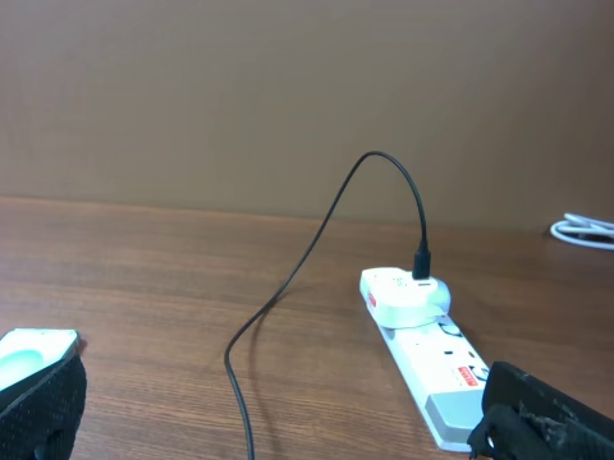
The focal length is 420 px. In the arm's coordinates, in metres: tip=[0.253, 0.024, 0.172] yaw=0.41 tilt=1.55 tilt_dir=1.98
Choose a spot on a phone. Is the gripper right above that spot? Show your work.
Phone: at (28, 349)
Where the gripper would land: below the image
Gap right in the image ~ -0.215 m
Gap up in the image ~ 0.203 m
Image right, in the arm's axes = (cos(yaw), sin(yaw)) = (cos(0.41), sin(0.41)) = (0.917, 0.399)
Image up, in the arm's axes = (-sin(yaw), cos(yaw)) = (-0.399, 0.917)
Move = gap right * image right + gap up * image up = -0.215 * (0.917, 0.399) + 0.203 * (-0.399, 0.917) = (-0.278, 0.100) m
Goal = tip + move = (0.253, 0.024) + (-0.278, 0.100) = (-0.025, 0.124) m
Distance to move = sqrt((-0.278)**2 + 0.100**2) = 0.295 m
Lined up (within 0.02 m)? 0.295 >= 0.02, so no
